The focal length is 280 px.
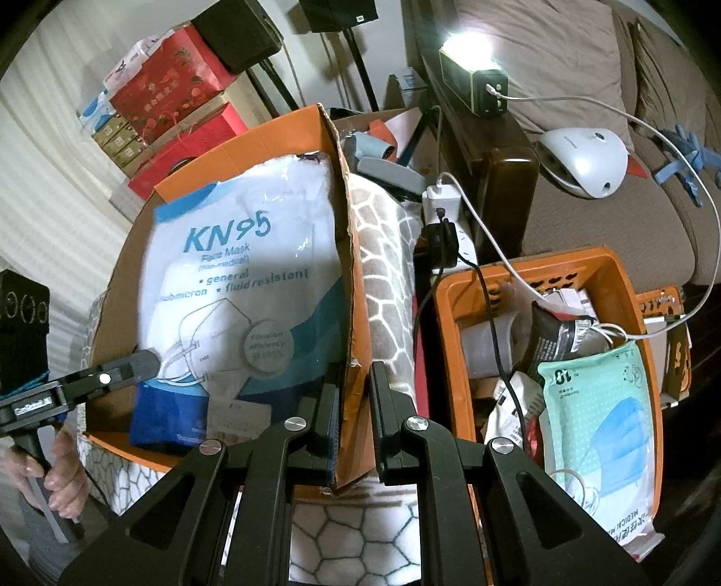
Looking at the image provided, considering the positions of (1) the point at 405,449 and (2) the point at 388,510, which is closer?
(1) the point at 405,449

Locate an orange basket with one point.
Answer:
(622, 280)

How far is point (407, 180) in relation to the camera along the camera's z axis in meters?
0.489

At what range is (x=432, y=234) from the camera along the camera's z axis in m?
0.341

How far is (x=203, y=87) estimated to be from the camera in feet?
1.384

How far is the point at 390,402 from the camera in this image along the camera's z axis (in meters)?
0.091

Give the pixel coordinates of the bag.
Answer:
[244,289]

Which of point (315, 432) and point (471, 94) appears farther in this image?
point (471, 94)

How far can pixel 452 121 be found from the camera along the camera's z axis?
1.198ft

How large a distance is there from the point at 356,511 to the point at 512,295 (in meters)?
0.247

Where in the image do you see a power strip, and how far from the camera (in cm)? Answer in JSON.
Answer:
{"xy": [466, 246], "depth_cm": 40.0}

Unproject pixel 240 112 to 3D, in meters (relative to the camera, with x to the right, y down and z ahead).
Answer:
(-0.276, -0.462, 0.528)

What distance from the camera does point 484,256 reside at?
1.318 feet

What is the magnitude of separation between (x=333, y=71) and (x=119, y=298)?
95.8 cm

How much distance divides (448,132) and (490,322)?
0.418 m

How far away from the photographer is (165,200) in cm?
28.5

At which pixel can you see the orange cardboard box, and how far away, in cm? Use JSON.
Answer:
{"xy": [253, 135], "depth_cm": 23.9}

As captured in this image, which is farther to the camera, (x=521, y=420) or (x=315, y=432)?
(x=521, y=420)

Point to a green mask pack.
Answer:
(604, 428)

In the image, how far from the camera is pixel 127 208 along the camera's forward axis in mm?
567

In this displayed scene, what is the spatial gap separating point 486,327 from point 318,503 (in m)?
0.219

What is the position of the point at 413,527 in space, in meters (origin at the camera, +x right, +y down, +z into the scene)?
(0.040, 0.151, 0.136)
